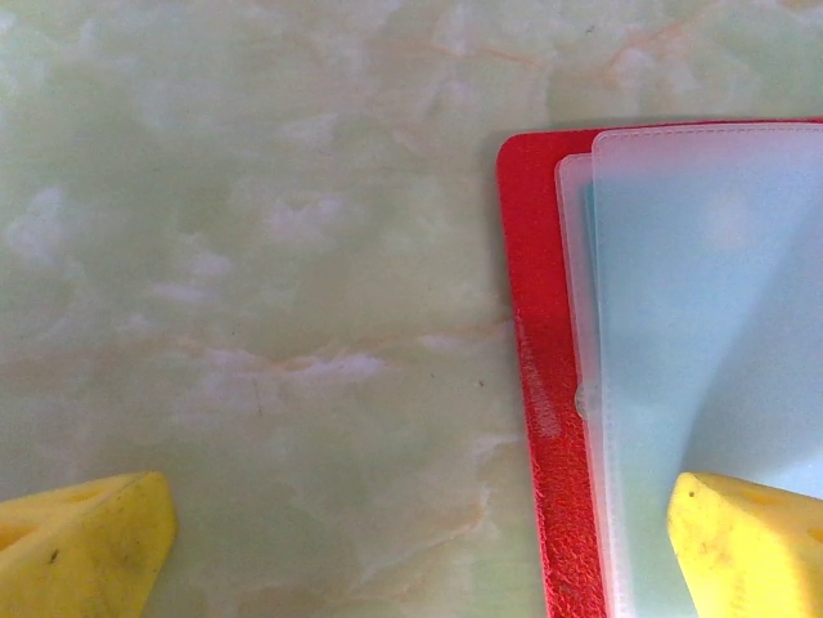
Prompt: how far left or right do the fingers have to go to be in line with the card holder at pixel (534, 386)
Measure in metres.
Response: 0.023 m to the right

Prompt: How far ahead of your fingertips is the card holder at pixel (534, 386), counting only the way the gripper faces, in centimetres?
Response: 1.3 cm

